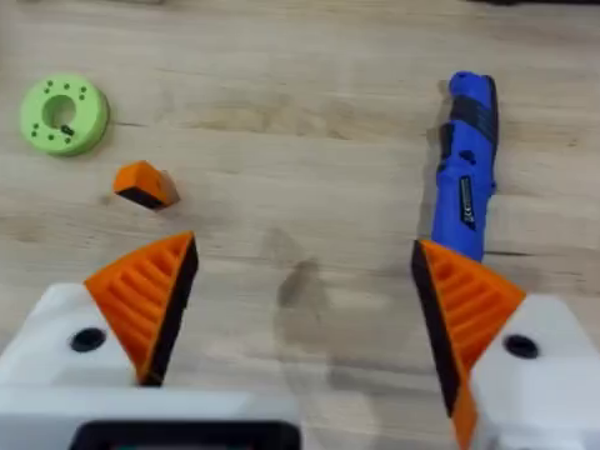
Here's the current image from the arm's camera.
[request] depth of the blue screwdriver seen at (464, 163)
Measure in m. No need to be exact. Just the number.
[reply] 0.42
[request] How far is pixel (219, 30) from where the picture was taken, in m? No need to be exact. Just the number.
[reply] 0.50
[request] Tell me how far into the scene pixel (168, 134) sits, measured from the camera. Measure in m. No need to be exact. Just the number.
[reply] 0.49
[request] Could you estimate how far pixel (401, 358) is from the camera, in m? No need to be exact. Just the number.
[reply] 0.44
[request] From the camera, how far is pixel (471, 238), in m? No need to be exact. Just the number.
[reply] 0.41
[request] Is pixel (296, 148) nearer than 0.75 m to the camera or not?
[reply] Yes
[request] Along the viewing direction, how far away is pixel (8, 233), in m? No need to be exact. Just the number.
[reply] 0.48
